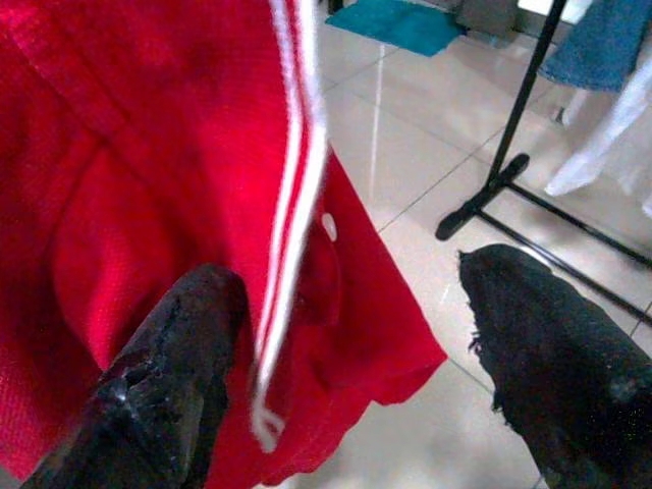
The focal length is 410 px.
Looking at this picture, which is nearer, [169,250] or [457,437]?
[169,250]

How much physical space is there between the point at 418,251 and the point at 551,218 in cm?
32.3

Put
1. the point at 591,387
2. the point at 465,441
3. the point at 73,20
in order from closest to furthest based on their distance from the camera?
1. the point at 591,387
2. the point at 73,20
3. the point at 465,441

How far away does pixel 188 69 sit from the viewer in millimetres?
90

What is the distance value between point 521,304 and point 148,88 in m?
0.09

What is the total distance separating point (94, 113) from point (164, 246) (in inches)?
1.38

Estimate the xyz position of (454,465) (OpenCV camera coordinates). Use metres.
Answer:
(0.225, 0.411, 0.726)

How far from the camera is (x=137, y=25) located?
0.09 metres

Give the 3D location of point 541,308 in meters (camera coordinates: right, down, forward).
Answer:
(0.037, 0.013, 0.071)

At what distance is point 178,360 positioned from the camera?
6.5cm

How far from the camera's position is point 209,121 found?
9.5 cm

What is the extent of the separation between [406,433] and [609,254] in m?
0.59

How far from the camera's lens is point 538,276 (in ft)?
0.26

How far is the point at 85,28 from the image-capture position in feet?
0.28

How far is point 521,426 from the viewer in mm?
73

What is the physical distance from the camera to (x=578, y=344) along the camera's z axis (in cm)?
6.3

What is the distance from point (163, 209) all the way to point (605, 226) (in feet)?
3.51

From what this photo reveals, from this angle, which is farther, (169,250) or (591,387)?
(169,250)

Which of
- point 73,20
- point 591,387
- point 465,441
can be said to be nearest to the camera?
point 591,387

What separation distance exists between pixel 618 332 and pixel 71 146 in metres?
0.12

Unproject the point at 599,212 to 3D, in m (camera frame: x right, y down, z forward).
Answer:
(0.628, -0.050, 0.951)

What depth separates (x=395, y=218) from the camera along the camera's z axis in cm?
96.9

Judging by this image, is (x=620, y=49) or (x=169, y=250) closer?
(x=169, y=250)
